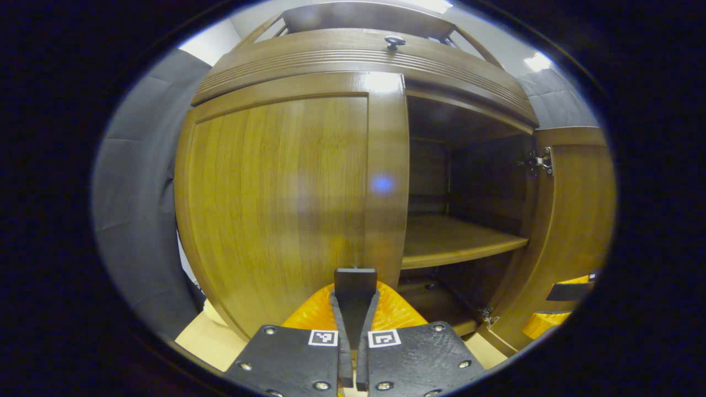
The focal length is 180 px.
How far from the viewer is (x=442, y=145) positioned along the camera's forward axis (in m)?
0.487

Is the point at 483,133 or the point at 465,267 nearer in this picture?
the point at 483,133

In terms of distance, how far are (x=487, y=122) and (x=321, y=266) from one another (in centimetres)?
31.6

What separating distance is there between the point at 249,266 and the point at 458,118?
0.361 metres

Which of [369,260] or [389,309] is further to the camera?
[369,260]

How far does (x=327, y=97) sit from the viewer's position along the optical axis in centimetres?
14.4

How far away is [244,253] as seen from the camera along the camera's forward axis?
164mm

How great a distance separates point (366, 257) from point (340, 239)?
0.102 ft

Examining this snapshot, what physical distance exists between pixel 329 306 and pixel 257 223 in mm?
113

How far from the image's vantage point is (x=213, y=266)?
0.548ft

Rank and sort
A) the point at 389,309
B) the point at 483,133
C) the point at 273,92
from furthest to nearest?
the point at 483,133 > the point at 273,92 > the point at 389,309

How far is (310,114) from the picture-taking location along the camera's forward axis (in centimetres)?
14.7

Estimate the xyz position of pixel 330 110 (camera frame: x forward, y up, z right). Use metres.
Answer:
(0.146, 0.098, -0.020)

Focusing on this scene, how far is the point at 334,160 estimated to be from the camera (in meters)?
0.152

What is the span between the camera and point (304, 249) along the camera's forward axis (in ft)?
0.530

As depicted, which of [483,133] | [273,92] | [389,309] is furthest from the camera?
[483,133]

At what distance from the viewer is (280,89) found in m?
0.139

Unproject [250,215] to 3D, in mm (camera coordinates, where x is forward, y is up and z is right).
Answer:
(158, -17, -103)

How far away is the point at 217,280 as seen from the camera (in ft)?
0.560

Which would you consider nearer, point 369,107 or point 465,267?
point 369,107

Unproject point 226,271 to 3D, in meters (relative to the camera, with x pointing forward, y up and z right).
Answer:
(0.168, -0.103, -0.161)

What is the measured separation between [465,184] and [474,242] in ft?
0.796

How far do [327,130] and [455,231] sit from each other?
34.2 centimetres
